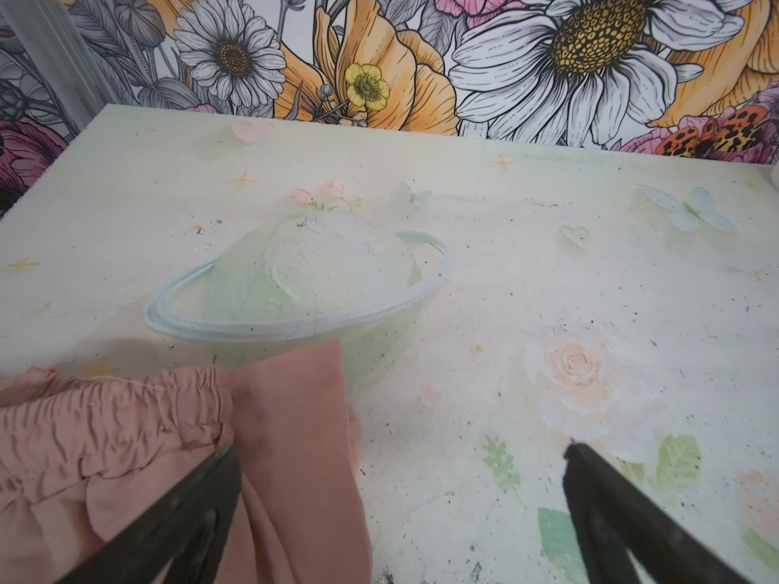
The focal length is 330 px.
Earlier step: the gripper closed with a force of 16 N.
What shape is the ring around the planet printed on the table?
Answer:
A tilted oval.
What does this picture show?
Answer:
A dusty-pink piece of clothing lies on a pale table decorated with flowers, leaves and a ringed planet, in front of a bold floral backdrop, with dark gripper fingers at the bottom edge.
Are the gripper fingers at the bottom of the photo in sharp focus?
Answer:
No, they are blurry.
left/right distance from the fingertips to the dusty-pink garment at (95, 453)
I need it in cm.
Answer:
left by 15.2 cm
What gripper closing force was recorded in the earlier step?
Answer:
16 N
